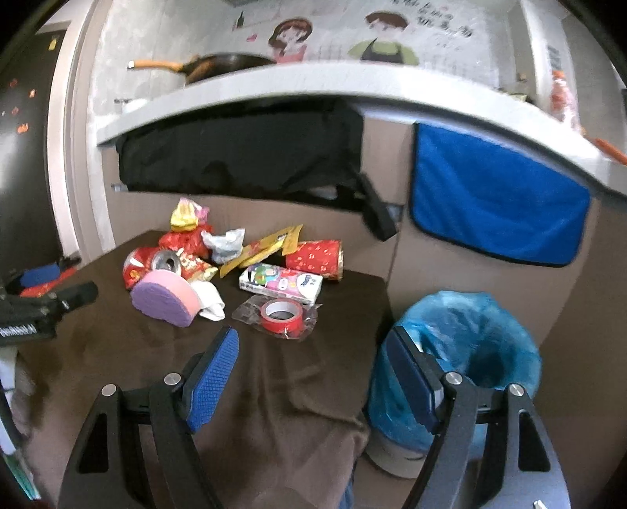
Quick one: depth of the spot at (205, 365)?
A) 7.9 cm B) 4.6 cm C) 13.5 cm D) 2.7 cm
A)
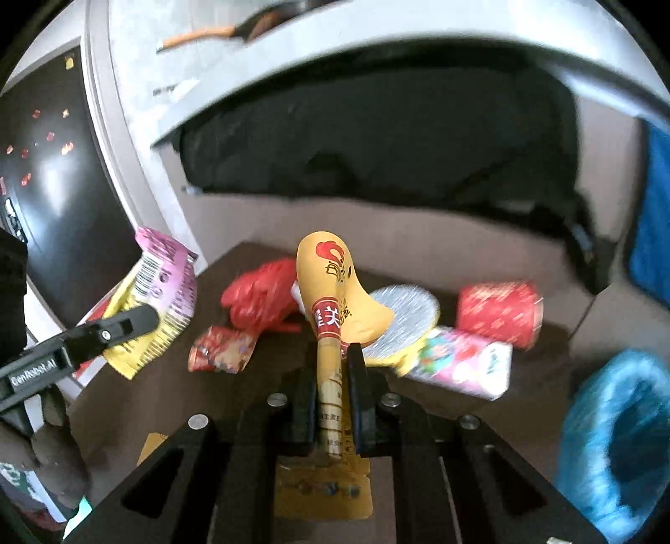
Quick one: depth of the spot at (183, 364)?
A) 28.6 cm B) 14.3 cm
A)
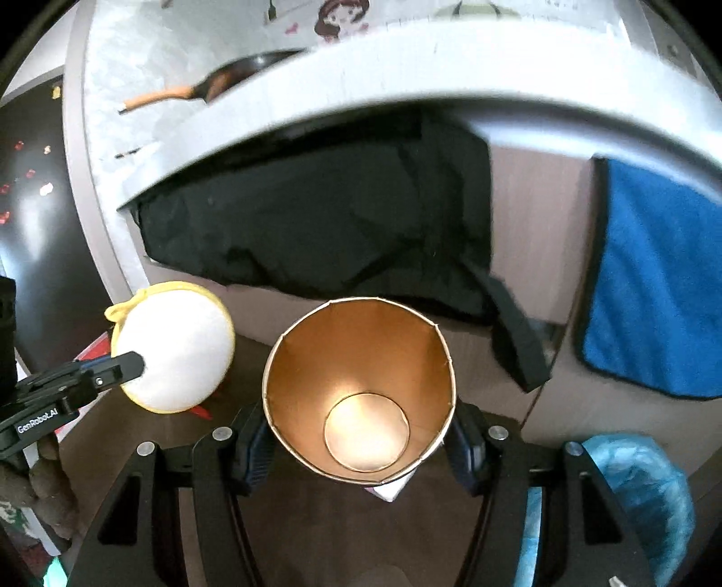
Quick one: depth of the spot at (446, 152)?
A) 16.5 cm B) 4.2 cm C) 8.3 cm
A)
